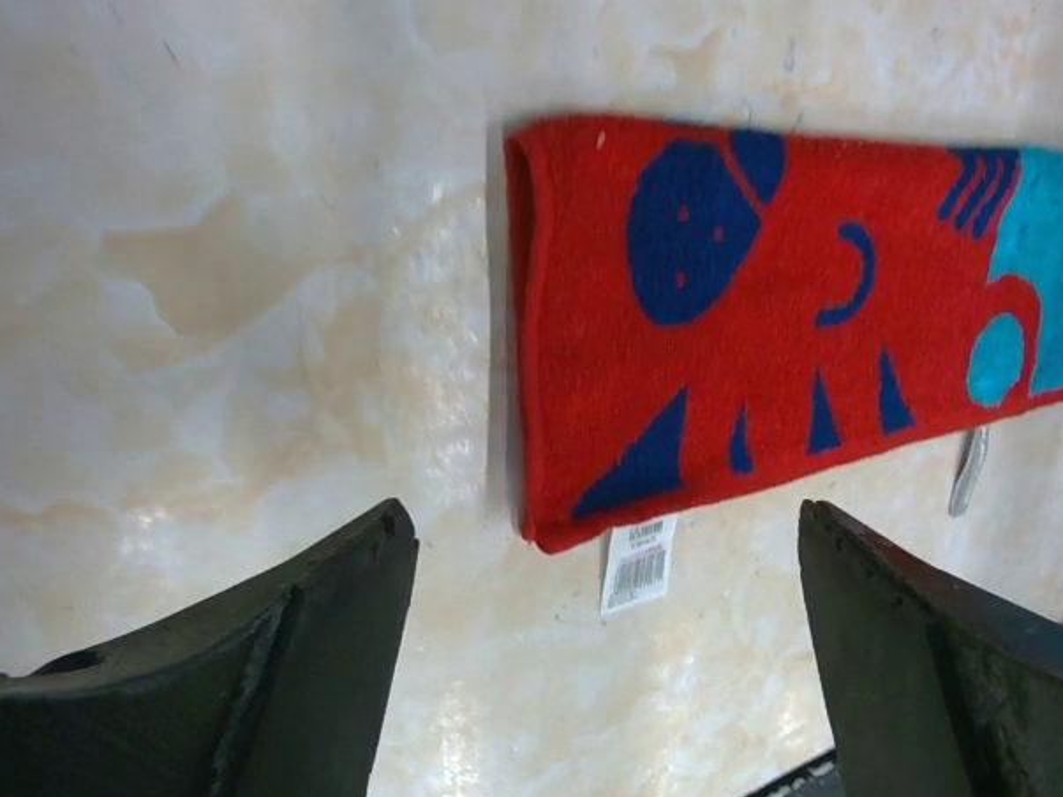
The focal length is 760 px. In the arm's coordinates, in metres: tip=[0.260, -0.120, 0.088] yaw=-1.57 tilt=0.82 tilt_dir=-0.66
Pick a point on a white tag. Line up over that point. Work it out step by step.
White tag: at (640, 545)
Where the gripper would land: (450, 432)
Offset right in the image ≈ 0.070 m
Offset up in the image ≈ -0.053 m
Image right, in the arm's axes = (cos(yaw), sin(yaw)) = (cos(-1.57), sin(-1.57)) = (0.001, -1.000)
Image up, in the arm's axes = (-sin(yaw), cos(yaw)) = (1.000, 0.001)
Move = offset right × image right + offset up × image up = 0.070 × (0.001, -1.000) + (-0.053) × (1.000, 0.001) = (-0.053, -0.070) m
Goal = tip + move = (0.260, -0.120) + (-0.053, -0.070) = (0.207, -0.190) m
Distance to move = √((-0.053)² + (-0.070)²) = 0.088 m
Lined up before moving (within 0.02 m)? 0.088 ≥ 0.02, so no
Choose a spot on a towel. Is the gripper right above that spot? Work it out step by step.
Towel: at (808, 300)
Where the gripper would land: (450, 432)
Offset right in the image ≈ 0.135 m
Offset up in the image ≈ 0.030 m
Image right, in the arm's axes = (cos(yaw), sin(yaw)) = (cos(-1.57), sin(-1.57)) = (0.001, -1.000)
Image up, in the arm's axes = (-sin(yaw), cos(yaw)) = (1.000, 0.001)
Move = offset right × image right + offset up × image up = 0.135 × (0.001, -1.000) + 0.030 × (1.000, 0.001) = (0.030, -0.135) m
Goal = tip + move = (0.260, -0.120) + (0.030, -0.135) = (0.290, -0.255) m
Distance to move = √(0.030² + (-0.135)²) = 0.138 m
Lined up (within 0.02 m)? 0.138 ≥ 0.02, so no
